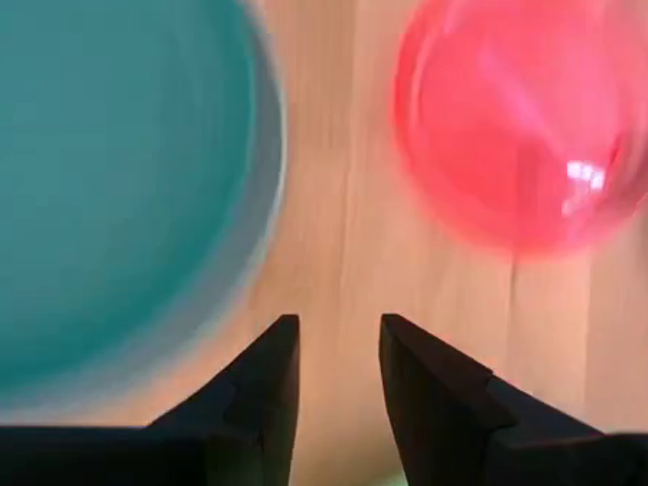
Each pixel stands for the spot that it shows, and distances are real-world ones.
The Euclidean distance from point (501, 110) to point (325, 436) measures 19.6 centimeters.
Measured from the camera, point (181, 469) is 3.4 centimeters away.
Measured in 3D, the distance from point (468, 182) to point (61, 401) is 22.9 centimeters.
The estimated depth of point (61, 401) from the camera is 20.8 centimeters.
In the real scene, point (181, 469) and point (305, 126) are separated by 21.8 centimeters, point to point.
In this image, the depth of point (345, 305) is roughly 24.3 centimeters.
